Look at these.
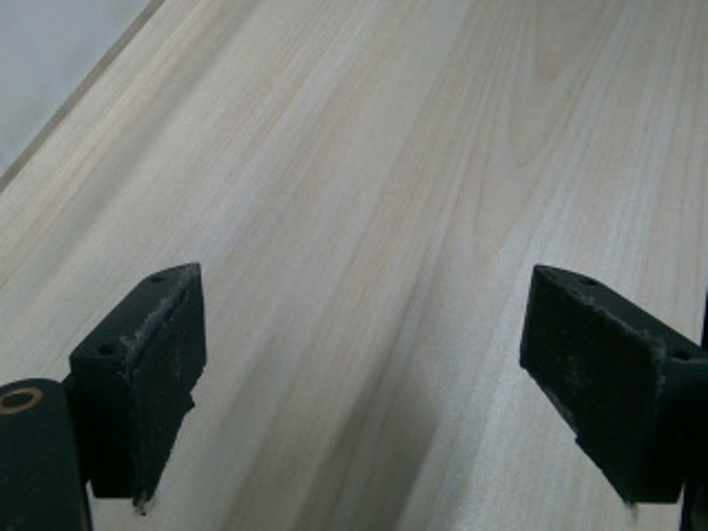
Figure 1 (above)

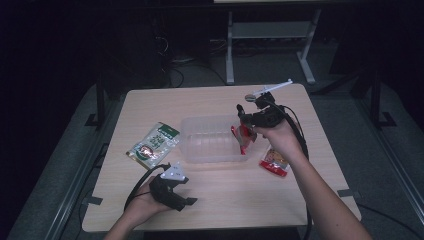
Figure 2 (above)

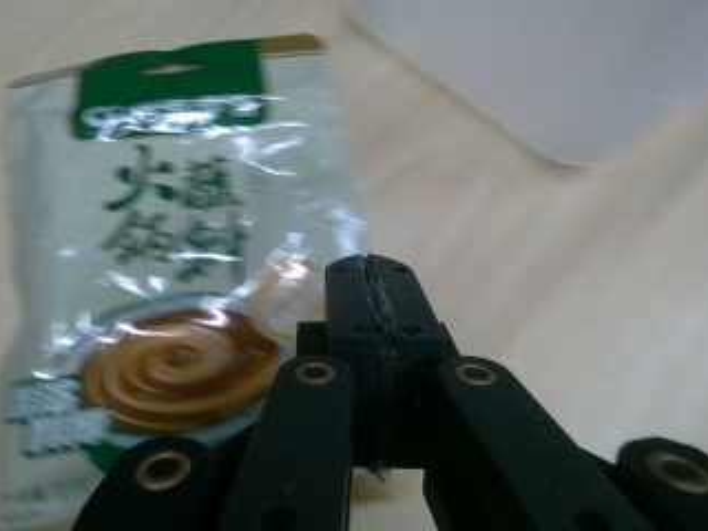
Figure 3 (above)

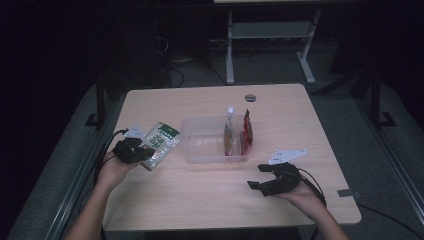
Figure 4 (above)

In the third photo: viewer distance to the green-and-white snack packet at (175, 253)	6.1 in
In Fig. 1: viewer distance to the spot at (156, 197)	5.6 in
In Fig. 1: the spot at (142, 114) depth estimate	6.0 in
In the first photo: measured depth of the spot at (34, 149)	5.6 in
